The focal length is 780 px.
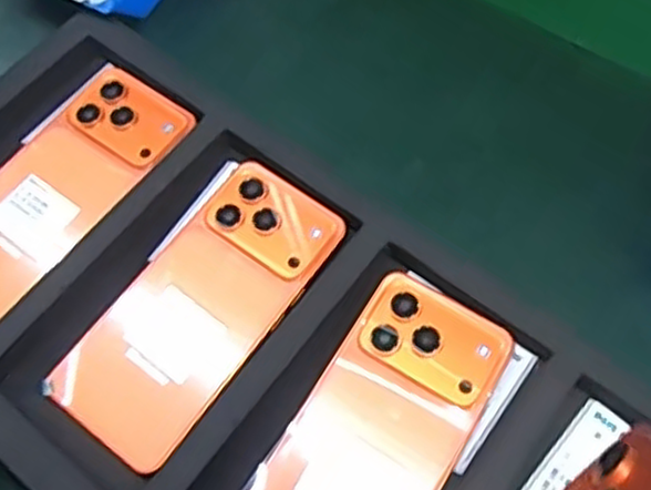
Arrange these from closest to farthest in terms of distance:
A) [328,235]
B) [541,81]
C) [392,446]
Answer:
[392,446] < [328,235] < [541,81]

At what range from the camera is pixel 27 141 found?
1.544 ft

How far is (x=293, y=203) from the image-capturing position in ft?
1.434

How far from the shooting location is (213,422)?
1.272ft

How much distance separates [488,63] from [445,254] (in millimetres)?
140

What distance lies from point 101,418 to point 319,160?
0.184 metres

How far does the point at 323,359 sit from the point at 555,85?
0.223 m

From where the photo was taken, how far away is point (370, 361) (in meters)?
0.400

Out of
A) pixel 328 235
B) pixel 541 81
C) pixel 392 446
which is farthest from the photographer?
pixel 541 81

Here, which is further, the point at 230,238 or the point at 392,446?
the point at 230,238

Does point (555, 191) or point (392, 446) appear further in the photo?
point (555, 191)

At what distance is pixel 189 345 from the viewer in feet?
1.345

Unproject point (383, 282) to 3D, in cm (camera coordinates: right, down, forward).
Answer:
(3.1, 1.9, 41.5)

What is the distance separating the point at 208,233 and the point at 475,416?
0.563 feet

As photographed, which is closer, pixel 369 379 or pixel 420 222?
pixel 369 379

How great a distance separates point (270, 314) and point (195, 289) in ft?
0.146

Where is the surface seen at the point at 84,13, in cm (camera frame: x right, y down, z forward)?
(-15.2, -14.6, 48.4)

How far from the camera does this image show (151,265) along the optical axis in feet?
1.408

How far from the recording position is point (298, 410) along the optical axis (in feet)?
1.287

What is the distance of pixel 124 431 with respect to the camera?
39.1cm

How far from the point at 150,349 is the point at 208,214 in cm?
8.0

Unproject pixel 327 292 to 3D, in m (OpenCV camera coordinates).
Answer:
(0.001, 0.024, 0.409)

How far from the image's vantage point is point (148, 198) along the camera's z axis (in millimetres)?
435
